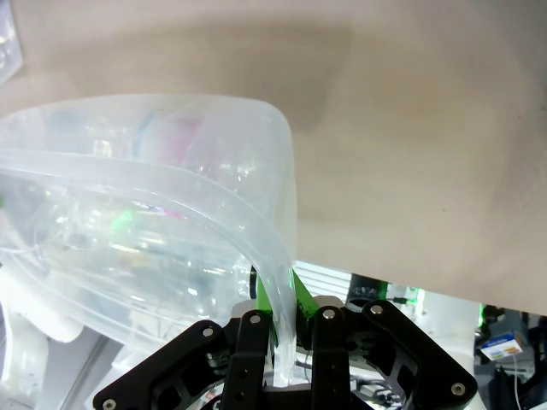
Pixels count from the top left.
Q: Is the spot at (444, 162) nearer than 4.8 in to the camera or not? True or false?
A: false
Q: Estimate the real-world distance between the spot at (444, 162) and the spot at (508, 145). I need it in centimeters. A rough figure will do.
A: 7 cm
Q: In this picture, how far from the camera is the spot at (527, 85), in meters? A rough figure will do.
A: 0.18 m
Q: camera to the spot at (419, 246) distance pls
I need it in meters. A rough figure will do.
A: 0.34 m
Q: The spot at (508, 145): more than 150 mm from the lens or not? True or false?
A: true
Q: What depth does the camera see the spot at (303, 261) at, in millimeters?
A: 431 mm
